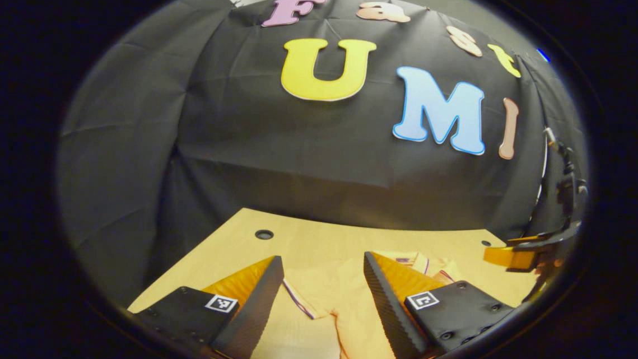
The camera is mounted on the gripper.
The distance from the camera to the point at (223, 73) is 59.4 centimeters.
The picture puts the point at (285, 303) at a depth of 26.2 centimeters.
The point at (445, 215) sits 60.2 centimeters from the camera.
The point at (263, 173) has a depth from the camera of 64.0 centimeters.
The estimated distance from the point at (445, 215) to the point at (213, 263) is 82.6 centimeters.
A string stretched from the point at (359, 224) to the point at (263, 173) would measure 42.0 centimeters.
